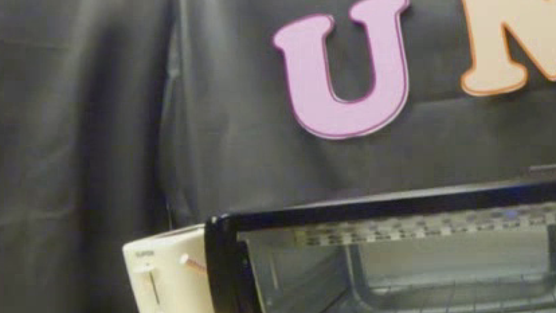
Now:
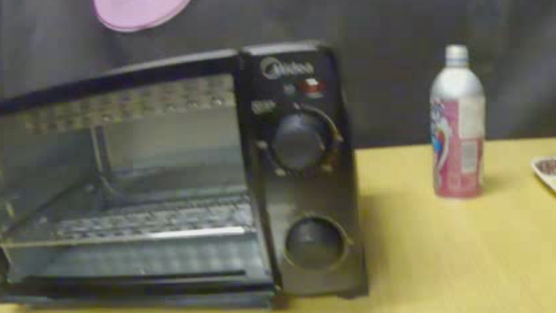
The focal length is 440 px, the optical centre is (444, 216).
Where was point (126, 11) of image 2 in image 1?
[333, 117]
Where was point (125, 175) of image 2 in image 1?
[383, 290]
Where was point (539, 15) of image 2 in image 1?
out of view
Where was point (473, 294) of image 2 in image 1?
out of view
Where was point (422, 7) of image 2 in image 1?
out of view
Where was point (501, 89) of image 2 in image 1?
out of view
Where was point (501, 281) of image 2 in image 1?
out of view
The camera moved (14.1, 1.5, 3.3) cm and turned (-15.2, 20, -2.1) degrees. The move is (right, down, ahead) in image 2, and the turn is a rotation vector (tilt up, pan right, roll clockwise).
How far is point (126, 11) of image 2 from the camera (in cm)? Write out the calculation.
Same point in image 1: (333, 117)
Lens distortion: too large to triangulate
Depth by eye ≈ 57.4 cm
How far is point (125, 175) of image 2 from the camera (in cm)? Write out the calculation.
Same point in image 1: (383, 290)
Lens distortion: too large to triangulate
Depth by eye ≈ 42.7 cm
